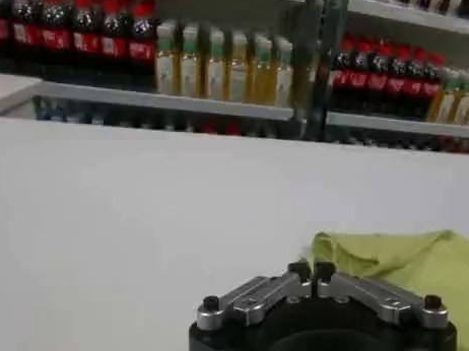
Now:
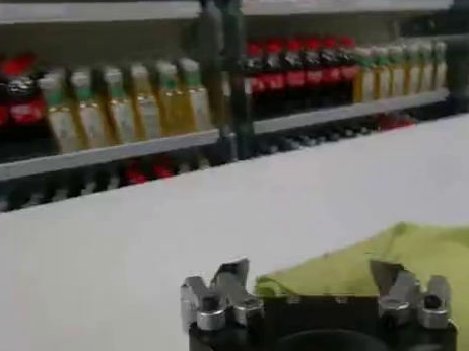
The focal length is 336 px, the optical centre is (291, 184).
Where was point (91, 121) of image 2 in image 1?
[188, 72]
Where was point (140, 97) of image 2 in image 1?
[234, 62]
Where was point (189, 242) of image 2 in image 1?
[259, 191]
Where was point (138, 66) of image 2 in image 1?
[239, 33]
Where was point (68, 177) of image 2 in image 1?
[154, 115]
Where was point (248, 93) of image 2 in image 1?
[330, 84]
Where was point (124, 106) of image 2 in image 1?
[218, 66]
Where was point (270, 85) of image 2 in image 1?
[352, 82]
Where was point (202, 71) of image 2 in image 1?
[294, 53]
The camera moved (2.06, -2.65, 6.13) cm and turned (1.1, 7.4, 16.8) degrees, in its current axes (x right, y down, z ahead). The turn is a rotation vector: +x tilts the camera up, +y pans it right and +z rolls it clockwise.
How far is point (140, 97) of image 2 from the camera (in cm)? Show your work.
In image 1: (234, 62)
Lens distortion: small
Corrected for the turn = (234, 62) rotated by (-1.1, -7.4, -16.8) degrees = (156, 93)
Parallax in x = 156 - 140 = 16 px
Pixels from centre = 156 - 291 = -135 px
Depth = (focal length * move right - pixels from centre * move ahead) / parallax = (336 * 2.06 - (-135) * 6.13) / 16 = (692.16 - (-827.55)) / 16 = 1519.71 / 16 = 95.0 cm
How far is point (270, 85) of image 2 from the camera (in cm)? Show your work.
In image 1: (352, 82)
Lens distortion: small
Corrected for the turn = (352, 82) rotated by (-1.1, -7.4, -16.8) degrees = (278, 83)
Parallax in x = 278 - 270 = 8 px, too small to triangulate
Depth by eye ~ 109.4 cm
